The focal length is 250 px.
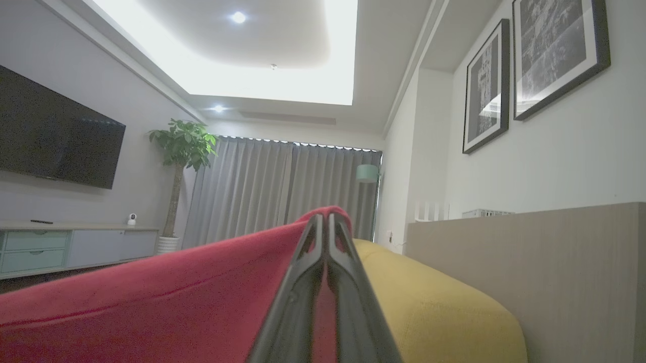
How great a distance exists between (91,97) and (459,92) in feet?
10.821

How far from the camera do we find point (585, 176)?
2.403 feet

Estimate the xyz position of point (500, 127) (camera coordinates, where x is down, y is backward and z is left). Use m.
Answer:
(-0.362, -1.186, -0.862)

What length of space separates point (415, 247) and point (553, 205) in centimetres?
83.3

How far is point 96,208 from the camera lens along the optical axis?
252.9cm

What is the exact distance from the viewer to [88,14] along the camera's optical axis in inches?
80.37

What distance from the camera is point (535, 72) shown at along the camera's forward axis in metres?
0.965

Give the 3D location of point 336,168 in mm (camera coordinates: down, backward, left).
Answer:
(-539, -3979, -219)

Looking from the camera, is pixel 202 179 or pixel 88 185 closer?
pixel 88 185

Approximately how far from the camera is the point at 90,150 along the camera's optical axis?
2.292 meters

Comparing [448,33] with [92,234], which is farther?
[92,234]

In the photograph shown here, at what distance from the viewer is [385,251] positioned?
5.132 feet

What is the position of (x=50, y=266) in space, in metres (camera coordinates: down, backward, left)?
(0.503, -1.829, 2.116)

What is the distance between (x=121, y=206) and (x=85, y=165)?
2.239 ft

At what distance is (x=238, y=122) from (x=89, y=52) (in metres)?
2.108

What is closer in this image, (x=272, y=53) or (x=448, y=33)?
(x=448, y=33)

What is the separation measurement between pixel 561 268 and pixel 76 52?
3515 mm

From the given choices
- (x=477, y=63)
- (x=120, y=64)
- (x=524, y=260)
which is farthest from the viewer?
(x=120, y=64)

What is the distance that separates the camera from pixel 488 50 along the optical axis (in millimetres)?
1370

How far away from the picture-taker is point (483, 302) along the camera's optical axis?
56.7 cm

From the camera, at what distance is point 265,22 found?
214.6cm

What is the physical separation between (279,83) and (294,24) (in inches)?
38.92

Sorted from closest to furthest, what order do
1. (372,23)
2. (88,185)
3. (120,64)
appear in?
(372,23), (88,185), (120,64)
